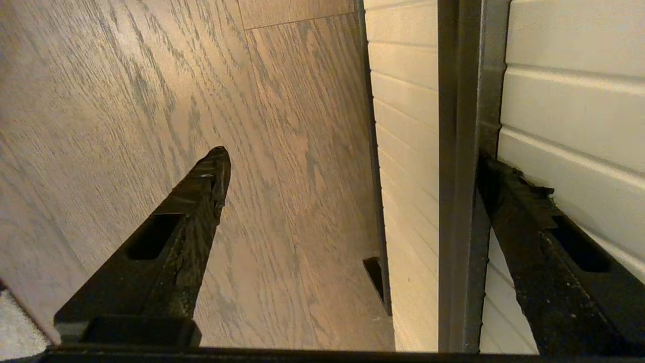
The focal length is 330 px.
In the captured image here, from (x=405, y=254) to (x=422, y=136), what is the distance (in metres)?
0.13

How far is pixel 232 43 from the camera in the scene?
335 mm

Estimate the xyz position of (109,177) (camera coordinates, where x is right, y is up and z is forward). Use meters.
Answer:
(-0.240, 0.006, 0.363)

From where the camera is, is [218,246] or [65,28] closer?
[65,28]

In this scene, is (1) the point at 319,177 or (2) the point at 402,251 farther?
(1) the point at 319,177

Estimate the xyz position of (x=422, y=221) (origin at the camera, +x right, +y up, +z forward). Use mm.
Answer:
(69, -27, 228)

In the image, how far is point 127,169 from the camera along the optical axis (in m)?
0.36

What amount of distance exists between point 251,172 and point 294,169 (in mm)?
53

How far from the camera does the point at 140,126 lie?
349 mm

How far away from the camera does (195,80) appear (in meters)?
0.34

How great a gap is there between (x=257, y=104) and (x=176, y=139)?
9.8 centimetres

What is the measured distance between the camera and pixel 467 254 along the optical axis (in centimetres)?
14.3

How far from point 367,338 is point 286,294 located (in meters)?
0.18

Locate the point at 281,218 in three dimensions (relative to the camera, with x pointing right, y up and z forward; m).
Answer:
(-0.055, -0.048, 0.432)

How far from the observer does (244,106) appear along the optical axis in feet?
1.20

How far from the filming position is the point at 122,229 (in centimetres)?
39.0

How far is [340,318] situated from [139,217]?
338mm

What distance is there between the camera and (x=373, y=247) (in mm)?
486

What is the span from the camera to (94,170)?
35.6cm

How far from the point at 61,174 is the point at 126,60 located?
14.7 centimetres
